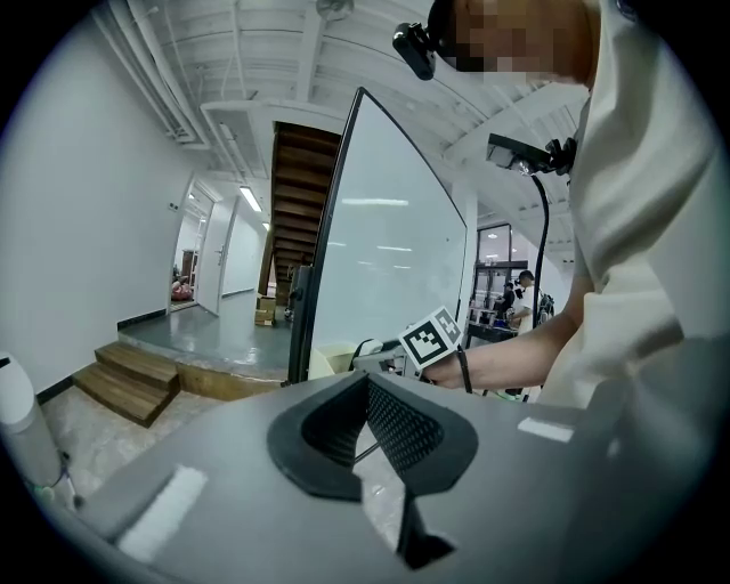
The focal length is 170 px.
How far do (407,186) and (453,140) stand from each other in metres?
1.87

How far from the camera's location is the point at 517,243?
17.588 feet

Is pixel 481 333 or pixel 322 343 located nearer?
pixel 322 343

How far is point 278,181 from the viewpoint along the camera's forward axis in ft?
6.99

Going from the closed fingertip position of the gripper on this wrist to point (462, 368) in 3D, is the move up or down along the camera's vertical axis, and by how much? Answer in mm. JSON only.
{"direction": "down", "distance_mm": 74}

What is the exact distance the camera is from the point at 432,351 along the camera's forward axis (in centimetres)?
23.9

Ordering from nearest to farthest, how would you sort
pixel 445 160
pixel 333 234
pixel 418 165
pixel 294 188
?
pixel 333 234 → pixel 418 165 → pixel 445 160 → pixel 294 188

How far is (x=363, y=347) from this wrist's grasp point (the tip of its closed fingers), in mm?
234

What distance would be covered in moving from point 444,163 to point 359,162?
193.0cm

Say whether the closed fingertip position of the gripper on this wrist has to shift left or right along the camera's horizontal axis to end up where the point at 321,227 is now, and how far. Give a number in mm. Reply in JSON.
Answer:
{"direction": "left", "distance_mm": 98}

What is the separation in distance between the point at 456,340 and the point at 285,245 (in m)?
3.50

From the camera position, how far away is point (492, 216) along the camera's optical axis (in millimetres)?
5495

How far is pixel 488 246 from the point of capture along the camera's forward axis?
6504 millimetres

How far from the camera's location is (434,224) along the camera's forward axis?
0.73 m

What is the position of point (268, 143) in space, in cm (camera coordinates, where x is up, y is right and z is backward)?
(178.2, -116.4, -155.4)

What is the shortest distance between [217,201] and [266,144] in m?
1.86

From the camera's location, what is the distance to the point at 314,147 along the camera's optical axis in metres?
1.73

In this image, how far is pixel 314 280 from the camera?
1.117 feet

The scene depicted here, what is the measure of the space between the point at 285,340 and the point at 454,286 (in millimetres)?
1988

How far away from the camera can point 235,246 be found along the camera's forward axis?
102.66 inches

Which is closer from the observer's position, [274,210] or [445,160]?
[445,160]

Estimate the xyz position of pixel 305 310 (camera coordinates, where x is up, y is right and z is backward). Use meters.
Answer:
(-0.042, -0.116, -0.325)

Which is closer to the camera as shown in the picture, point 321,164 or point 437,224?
point 437,224

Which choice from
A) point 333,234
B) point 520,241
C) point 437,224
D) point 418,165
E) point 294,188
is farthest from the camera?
point 520,241

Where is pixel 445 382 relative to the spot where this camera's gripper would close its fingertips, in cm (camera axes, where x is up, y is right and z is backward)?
(-10.5, 12.9, -14.5)

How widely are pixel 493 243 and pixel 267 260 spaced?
823.9 centimetres

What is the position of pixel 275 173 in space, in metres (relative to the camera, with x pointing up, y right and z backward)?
(1.546, -1.188, -1.900)
